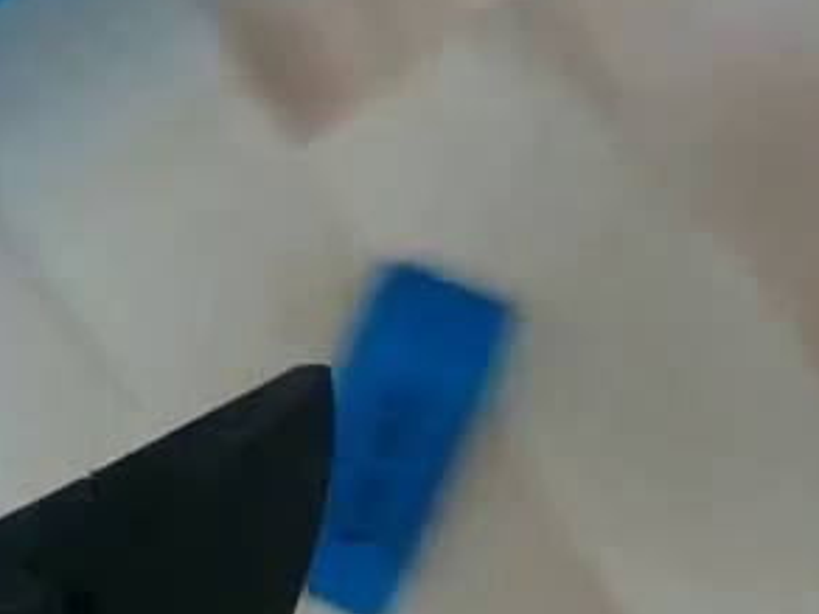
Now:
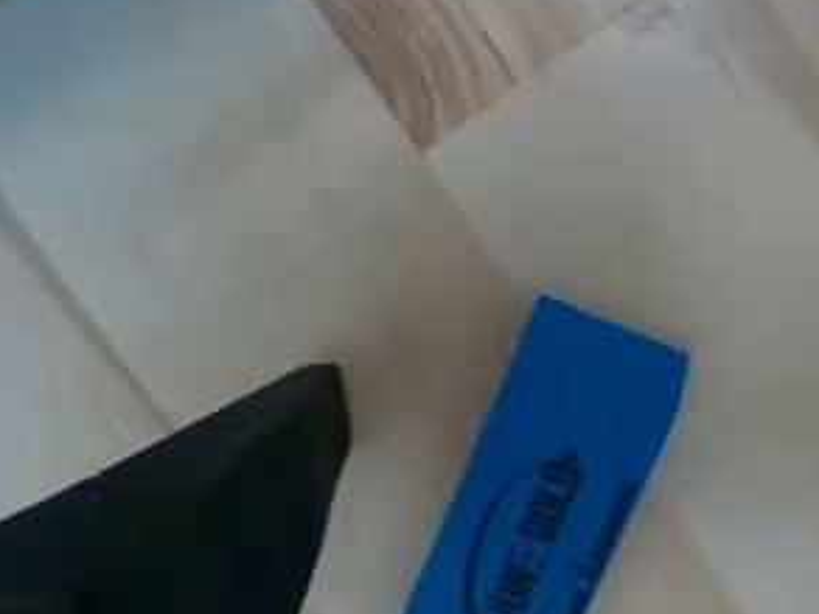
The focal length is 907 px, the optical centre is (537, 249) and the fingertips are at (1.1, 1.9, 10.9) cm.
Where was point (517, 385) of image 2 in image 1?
[379, 327]
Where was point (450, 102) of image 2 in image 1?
[324, 111]
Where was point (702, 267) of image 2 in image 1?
[519, 239]
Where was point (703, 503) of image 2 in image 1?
[531, 433]
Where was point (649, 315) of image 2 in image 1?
[479, 277]
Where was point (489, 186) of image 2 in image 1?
[352, 175]
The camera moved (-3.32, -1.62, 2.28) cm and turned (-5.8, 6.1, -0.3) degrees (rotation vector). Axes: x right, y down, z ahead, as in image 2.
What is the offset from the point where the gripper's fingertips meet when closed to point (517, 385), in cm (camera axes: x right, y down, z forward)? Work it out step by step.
Same point in image 1: (379, 327)
Lens distortion: small
Corrected for the turn = (379, 327) rotated by (5.8, -6.1, 0.3) degrees = (278, 235)
Disparity in x = 278 − 517 = -239 px
Pixels from centre = 278 − 537 = -259 px
Depth = (focal length × move right − pixels from centre × move ahead) / disparity = (907 × (-3.32) − (-259) × 2.28) / (-239) = (-3011.24 − (-590.52)) / (-239) = -2420.72 / (-239) = 10.1 cm
Right of the camera = (x − centre x) × depth / focal length = (517 − 537) × 10.1 / 907 = -0.2 cm
Down from the camera = (y − centre y) × depth / focal length = (385 − 249) × 10.1 / 907 = 1.5 cm
From the fingertips = (right, down, depth) − fingertips = (-0.2, 1.5, 10.1) − (1.1, 1.9, 10.9) = (-1.3, -0.4, -0.8) cm
If I closed now, would that point be between the fingertips? yes
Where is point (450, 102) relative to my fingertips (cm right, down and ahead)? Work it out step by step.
Same point in image 1: (324, 111)
Lens distortion: small
Corrected for the turn = (324, 111) rotated by (5.8, -6.1, 0.3) degrees = (214, 8)
Disparity in x = 214 − 450 = -236 px
Pixels from centre = 214 − 537 = -323 px
Depth = (focal length × move right − pixels from centre × move ahead) / disparity = (907 × (-3.32) − (-323) × 2.28) / (-236) = (-3011.24 − (-736.44)) / (-236) = -2274.8 / (-236) = 9.6 cm
Right of the camera = (x − centre x) × depth / focal length = (450 − 537) × 9.6 / 907 = -0.9 cm
Down from the camera = (y − centre y) × depth / focal length = (102 − 249) × 9.6 / 907 = -1.6 cm
From the fingertips = (right, down, depth) − fingertips = (-0.9, -1.6, 9.6) − (1.1, 1.9, 10.9) = (-2.0, -3.5, -1.3) cm
If I closed now, would that point be between the fingertips? no
